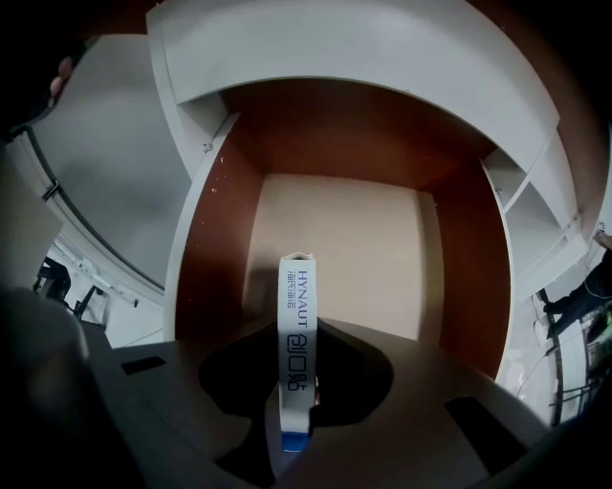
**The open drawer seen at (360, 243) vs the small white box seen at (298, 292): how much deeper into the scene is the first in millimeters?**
59 mm.

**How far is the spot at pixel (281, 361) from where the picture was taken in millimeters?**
79 mm.

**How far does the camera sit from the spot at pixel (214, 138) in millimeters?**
99 mm.

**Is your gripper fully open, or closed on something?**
Closed on something

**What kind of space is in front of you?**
A reddish-brown and white drawer or compartment

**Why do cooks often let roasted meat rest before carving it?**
Resting helps the meat hold on to its juices when it is cut.

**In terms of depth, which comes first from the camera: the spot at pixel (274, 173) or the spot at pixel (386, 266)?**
The spot at pixel (386, 266).

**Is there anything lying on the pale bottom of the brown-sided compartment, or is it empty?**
The bottom of the compartment looks empty.

